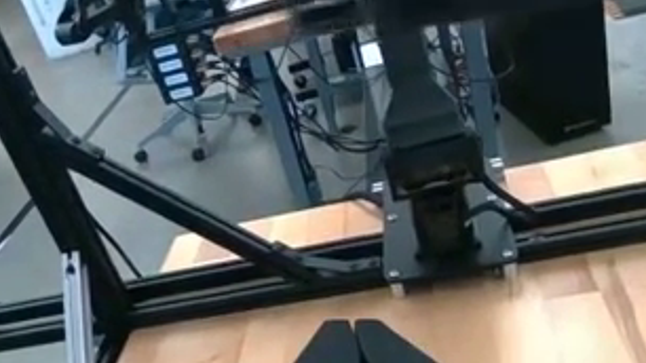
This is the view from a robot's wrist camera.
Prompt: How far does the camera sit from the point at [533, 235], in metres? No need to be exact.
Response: 0.66 m.

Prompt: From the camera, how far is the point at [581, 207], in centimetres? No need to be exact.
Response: 67 cm.

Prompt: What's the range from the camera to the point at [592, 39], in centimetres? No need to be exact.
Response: 238 cm.

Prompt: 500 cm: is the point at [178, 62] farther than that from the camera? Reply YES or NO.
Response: NO.

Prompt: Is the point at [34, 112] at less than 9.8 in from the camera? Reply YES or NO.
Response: NO.

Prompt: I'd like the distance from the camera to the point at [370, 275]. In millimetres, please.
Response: 669 mm.

